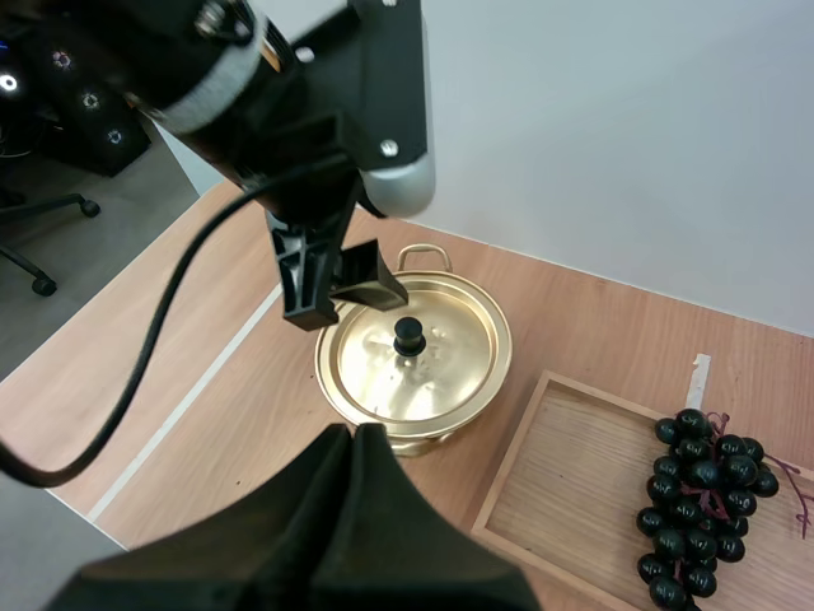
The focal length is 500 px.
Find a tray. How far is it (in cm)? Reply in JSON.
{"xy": [566, 497], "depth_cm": 39.7}
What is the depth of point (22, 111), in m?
1.965
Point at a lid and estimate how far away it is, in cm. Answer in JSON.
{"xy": [416, 368], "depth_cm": 40.9}
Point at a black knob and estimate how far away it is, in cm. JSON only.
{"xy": [411, 343], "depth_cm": 40.4}
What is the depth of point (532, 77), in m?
0.398
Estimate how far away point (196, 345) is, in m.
0.548
